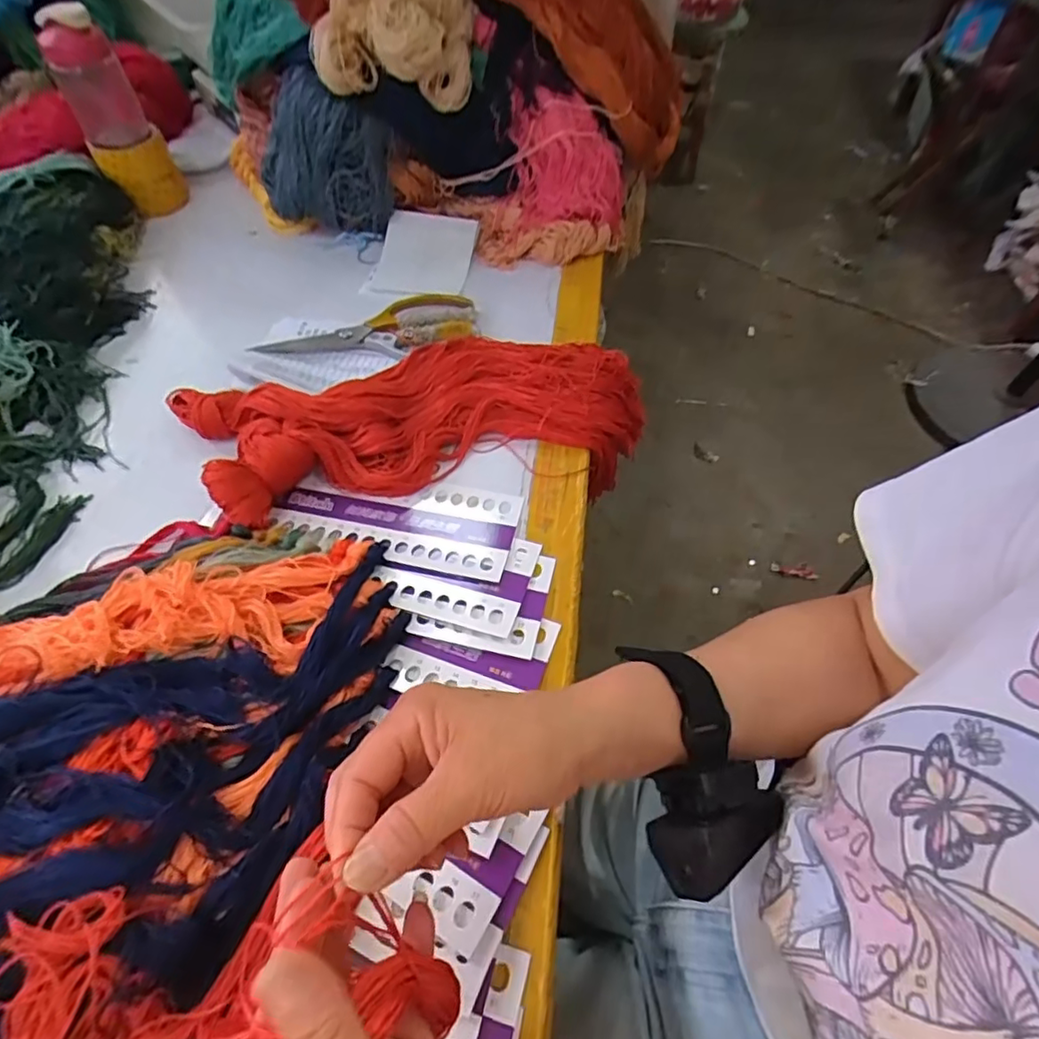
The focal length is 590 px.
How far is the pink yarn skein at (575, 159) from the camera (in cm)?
68.3
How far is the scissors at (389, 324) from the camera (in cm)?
59.3
